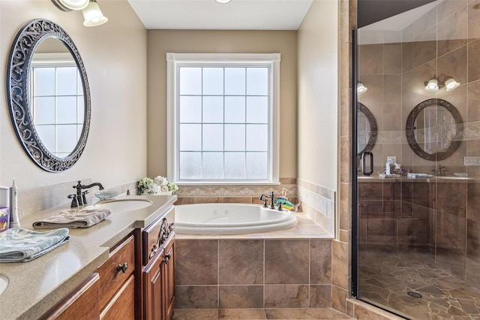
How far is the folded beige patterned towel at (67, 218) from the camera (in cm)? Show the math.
Edge pixels: (34, 221), (106, 219)
Actual span across the view ≈ 28.7 cm
Apparent span = √((106 − 34)² + (221 − 219)²) = 72 px
Focal length ≈ 260 px
Distance = focal length × actual span ÷ apparent span = 260 × 28.7 ÷ 72 = 103.6 cm
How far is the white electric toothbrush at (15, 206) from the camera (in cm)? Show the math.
Edge pixels: (14, 178), (13, 227)
Actual span across the view ≈ 19.9 cm
Apparent span = √((14 − 13)² + (227 − 178)²) = 49 px
Distance = focal length × actual span ÷ apparent span = 260 × 19.9 ÷ 49 = 105.6 cm
